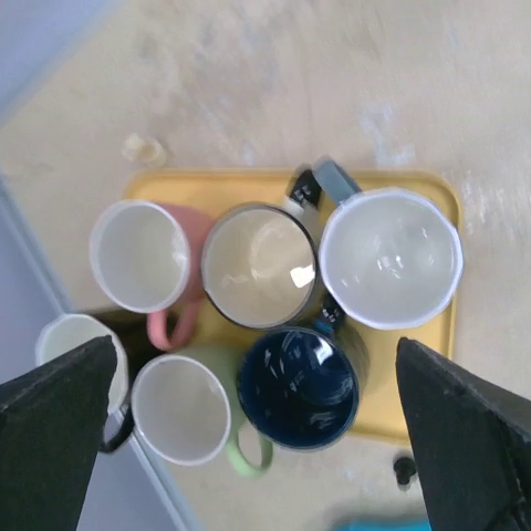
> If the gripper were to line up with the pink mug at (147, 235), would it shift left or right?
left
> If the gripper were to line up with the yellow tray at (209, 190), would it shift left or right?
left
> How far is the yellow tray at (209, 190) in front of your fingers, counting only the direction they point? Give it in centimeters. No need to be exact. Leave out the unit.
26
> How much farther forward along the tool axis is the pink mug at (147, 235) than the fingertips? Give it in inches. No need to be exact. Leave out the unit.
7
